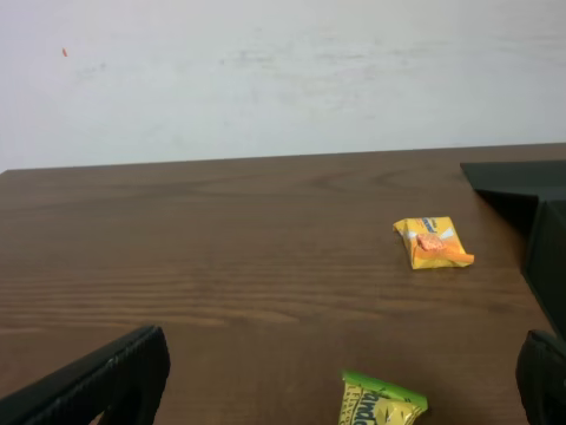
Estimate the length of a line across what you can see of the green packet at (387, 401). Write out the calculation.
Actual size ≈ 5.0 cm
Endpoints: (343, 397), (427, 405)
Size in the image = √((427 - 343)² + (405 - 397)²) = 84 px
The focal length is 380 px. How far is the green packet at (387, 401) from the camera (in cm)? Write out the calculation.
Distance from the camera = focal length × actual size / size in the image = 380 × 5.0 / 84 = 22.6 cm
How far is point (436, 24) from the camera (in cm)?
54.5
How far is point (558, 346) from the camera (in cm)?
8.0
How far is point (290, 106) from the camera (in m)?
0.611
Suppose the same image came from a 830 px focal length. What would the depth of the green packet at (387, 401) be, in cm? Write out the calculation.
Distance from the camera = focal length × actual size / size in the image = 830 × 5.0 / 84 = 49.4 cm
